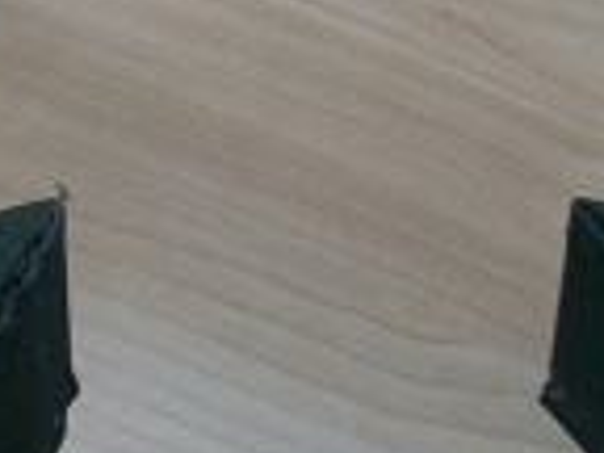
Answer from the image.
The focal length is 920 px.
distance from camera to pixel <190, 396>	19.1 centimetres
depth of pixel <534, 434>	19.3 centimetres
range pixel <39, 304> to pixel <354, 270>	12.8 centimetres
pixel <39, 304>/pixel <371, 274> closer to camera	pixel <39, 304>
